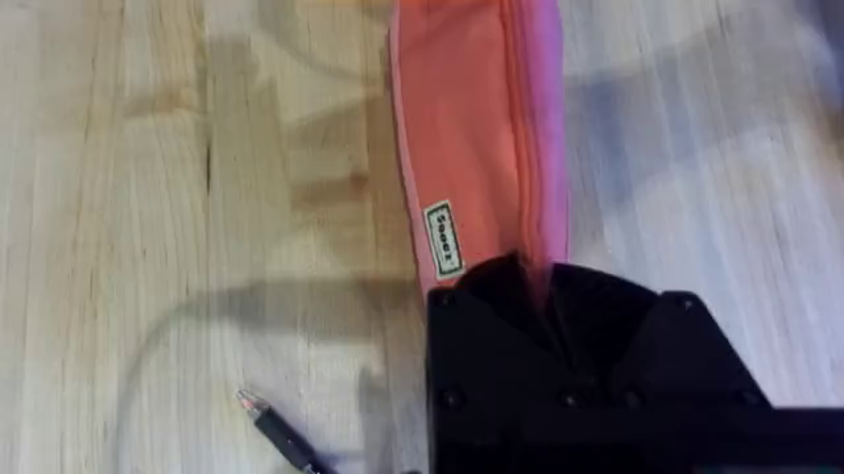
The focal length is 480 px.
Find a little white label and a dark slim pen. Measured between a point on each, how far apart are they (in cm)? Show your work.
Little white label: pixel (438, 212), depth ≈ 23.2 cm
Dark slim pen: pixel (292, 445), depth ≈ 23.9 cm
Gap in the image plane ≈ 13.7 cm
Depth gap = 23.9 - 23.2 = 0.7 cm
Total distance = √(gap in the image plane² + depth gap²) = √(13.7² + 0.7²) = 13.7 cm
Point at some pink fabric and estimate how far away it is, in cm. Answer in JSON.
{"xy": [476, 48], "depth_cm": 21.3}
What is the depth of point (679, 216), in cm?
29.5
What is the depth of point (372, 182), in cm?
28.1
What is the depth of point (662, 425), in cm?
9.1
